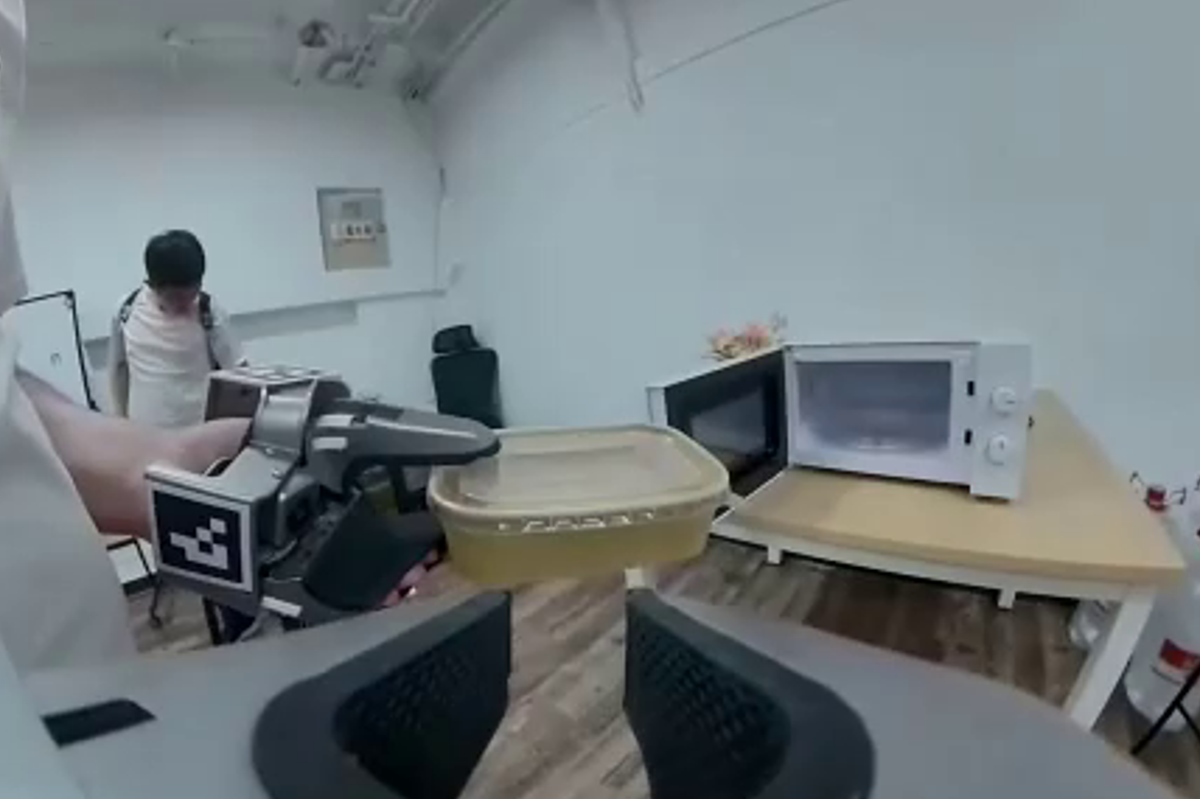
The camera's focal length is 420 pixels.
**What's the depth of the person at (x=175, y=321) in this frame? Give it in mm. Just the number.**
1014

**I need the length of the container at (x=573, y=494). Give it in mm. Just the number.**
154

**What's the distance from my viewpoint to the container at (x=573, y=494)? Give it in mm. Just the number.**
219

